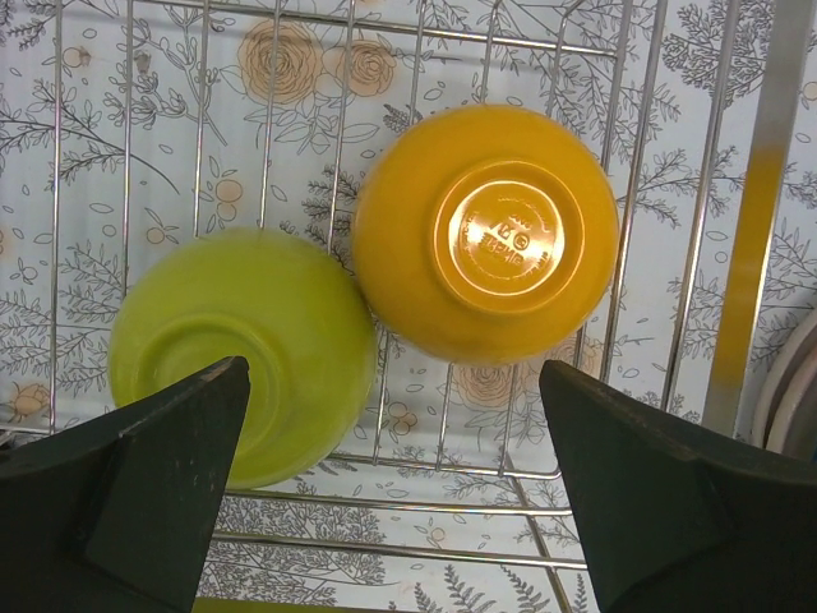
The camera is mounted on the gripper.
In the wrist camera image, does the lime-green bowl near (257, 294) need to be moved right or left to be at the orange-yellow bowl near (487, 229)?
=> Right
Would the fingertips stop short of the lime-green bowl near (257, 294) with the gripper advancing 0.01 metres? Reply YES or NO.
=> YES
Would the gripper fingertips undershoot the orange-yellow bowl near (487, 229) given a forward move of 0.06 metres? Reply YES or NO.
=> NO
